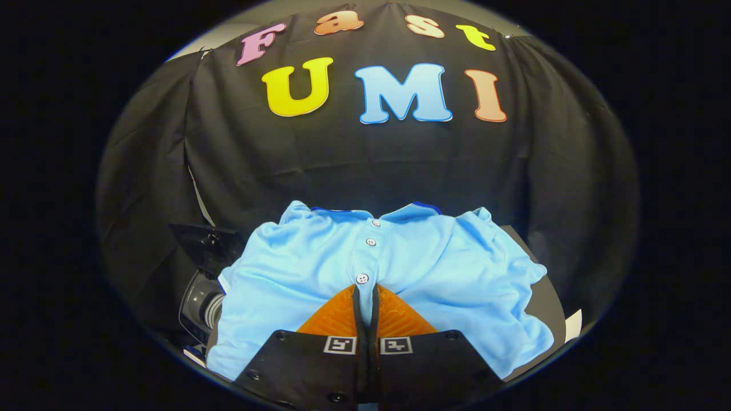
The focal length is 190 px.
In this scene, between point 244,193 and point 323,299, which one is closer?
point 323,299

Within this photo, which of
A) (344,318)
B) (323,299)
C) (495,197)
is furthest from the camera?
(495,197)

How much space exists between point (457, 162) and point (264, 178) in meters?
0.830

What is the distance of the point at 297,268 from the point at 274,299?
0.044 m

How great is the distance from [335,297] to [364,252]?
0.226ft

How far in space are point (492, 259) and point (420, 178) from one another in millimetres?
610

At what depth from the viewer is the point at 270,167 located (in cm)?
72.0

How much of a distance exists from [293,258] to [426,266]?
0.427 feet

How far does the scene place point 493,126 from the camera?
1.798ft

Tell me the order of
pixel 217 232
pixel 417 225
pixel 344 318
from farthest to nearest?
pixel 217 232
pixel 417 225
pixel 344 318

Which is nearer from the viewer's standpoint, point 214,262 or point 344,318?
point 344,318

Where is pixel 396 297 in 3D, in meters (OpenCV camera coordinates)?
(0.017, 0.067, 0.117)

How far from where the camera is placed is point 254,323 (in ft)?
0.328

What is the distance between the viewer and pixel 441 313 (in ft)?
0.377

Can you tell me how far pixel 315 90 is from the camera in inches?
22.80

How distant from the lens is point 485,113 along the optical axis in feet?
1.724

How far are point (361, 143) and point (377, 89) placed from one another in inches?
10.37

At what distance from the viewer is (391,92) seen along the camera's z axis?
55.9 centimetres

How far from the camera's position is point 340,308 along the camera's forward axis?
0.103m

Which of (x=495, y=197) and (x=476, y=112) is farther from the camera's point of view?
(x=495, y=197)

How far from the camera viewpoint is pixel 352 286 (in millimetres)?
136

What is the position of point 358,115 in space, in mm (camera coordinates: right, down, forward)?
(-49, -436, 632)

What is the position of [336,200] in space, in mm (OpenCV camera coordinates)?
(-153, -63, 809)
